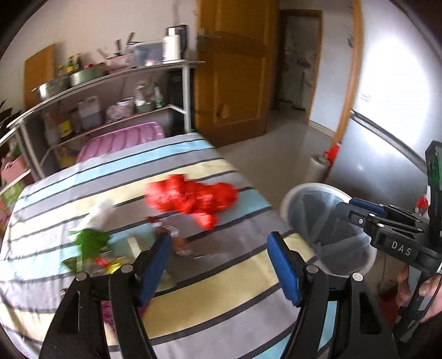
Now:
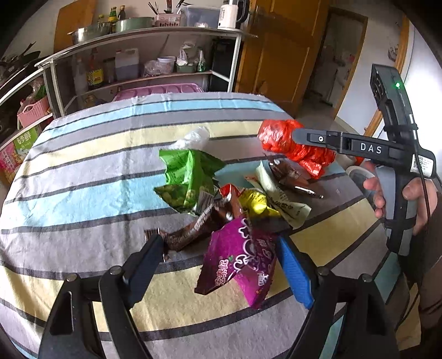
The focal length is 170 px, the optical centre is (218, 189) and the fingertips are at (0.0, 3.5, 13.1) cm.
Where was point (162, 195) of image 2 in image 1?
[67, 265]
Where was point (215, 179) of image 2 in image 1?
[104, 248]
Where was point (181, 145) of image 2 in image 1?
[86, 222]
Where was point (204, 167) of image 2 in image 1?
[95, 240]
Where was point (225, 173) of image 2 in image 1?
[119, 240]
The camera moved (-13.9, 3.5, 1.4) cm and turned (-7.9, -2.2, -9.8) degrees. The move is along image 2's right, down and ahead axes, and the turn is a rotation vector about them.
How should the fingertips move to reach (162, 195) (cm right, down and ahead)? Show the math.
Same point in image 1: (67, 265)
Lens distortion: too large to triangulate
Depth: about 12.2 cm
Right of the camera: about -4.2 cm
Down from the camera: about 0.4 cm
From the fingertips = (right, down, depth) - fingertips = (-4.2, 0.4, 12.2) - (0.0, 3.5, 13.1) = (-4.2, -3.1, -0.9) cm
Would the fingertips close on that exact spot? no
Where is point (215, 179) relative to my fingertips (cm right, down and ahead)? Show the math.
Same point in image 1: (104, 248)
Lens distortion: too large to triangulate
Depth: about 17.8 cm
Right of the camera = (x - centre x) * depth / focal length = (215 - 218) * 17.8 / 170 = -0.3 cm
Down from the camera = (y - centre y) * depth / focal length = (179 - 189) * 17.8 / 170 = -1.0 cm
From the fingertips = (right, down, depth) - fingertips = (-0.3, -1.0, 17.8) - (0.0, 3.5, 13.1) = (-0.3, -4.5, 4.7) cm
Would the fingertips close on that exact spot? no
